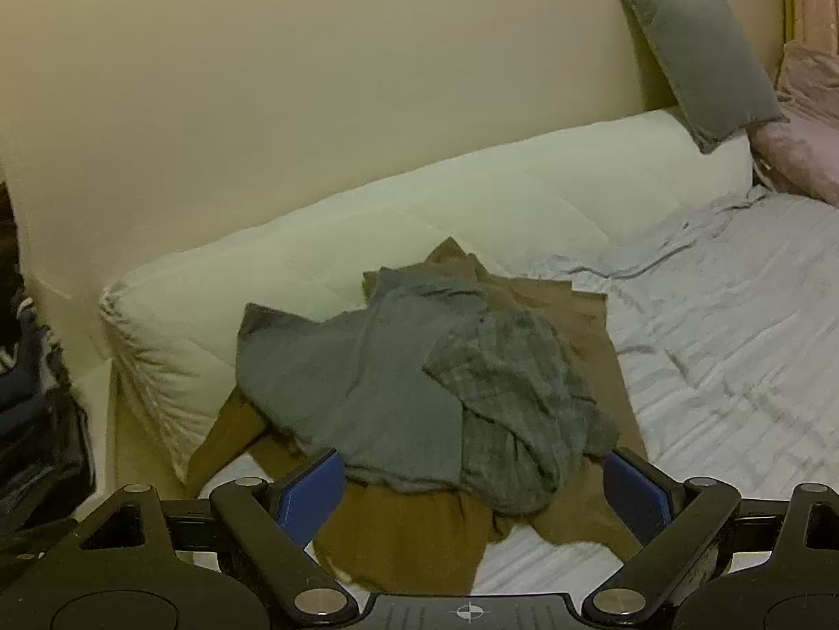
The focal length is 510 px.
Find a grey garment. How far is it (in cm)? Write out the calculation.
Location: (532, 416)
Endpoints: (463, 439), (573, 369)
Size in pixels = √((573 - 463)² + (439 - 369)²) = 130 px
Physical size ≈ 13.5 cm
Distance from the camera = focal length × physical size / size in pixels = 510 × 13.5 / 130 = 53.0 cm
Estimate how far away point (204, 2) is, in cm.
55.2
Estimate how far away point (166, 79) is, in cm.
58.4
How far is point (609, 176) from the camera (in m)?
0.899
